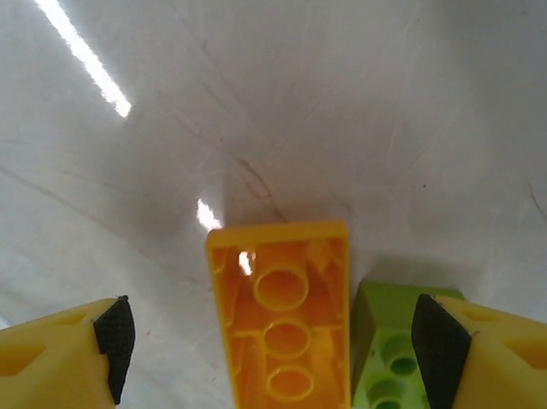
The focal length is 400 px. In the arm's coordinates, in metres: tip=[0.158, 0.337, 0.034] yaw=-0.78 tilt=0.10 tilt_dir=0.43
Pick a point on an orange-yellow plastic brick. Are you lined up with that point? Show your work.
Orange-yellow plastic brick: pixel (281, 276)
Spot straight below the gripper: (271, 308)
Gap right in the image ≈ 0.003 m
Gap up in the image ≈ 0.008 m
Image right, in the arm's axes = (cos(yaw), sin(yaw)) = (cos(-0.78), sin(-0.78)) = (0.711, -0.703)
Image up, in the arm's axes = (-sin(yaw), cos(yaw)) = (0.703, 0.711)
Move = gap right × image right + gap up × image up = 0.003 × (0.711, -0.703) + 0.008 × (0.703, 0.711) = (0.008, 0.004) m
Target = tip + move = (0.158, 0.337) + (0.008, 0.004) = (0.166, 0.341) m
Distance to move = √(0.008² + 0.004²) = 0.009 m
Lined up (within 0.02 m)? 0.009 < 0.02, so yes
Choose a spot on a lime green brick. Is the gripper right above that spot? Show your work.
Lime green brick: pixel (385, 374)
Spot straight below the gripper: (271, 308)
Gap right in the image ≈ 0.030 m
Gap up in the image ≈ -0.025 m
Image right, in the arm's axes = (cos(yaw), sin(yaw)) = (cos(-0.78), sin(-0.78)) = (0.711, -0.703)
Image up, in the arm's axes = (-sin(yaw), cos(yaw)) = (0.703, 0.711)
Move = gap right × image right + gap up × image up = 0.030 × (0.711, -0.703) + (-0.025) × (0.703, 0.711) = (0.004, -0.039) m
Target = tip + move = (0.158, 0.337) + (0.004, -0.039) = (0.162, 0.298) m
Distance to move = √(0.004² + (-0.039)²) = 0.039 m
Lined up (within 0.02 m)? 0.039 ≥ 0.02, so no
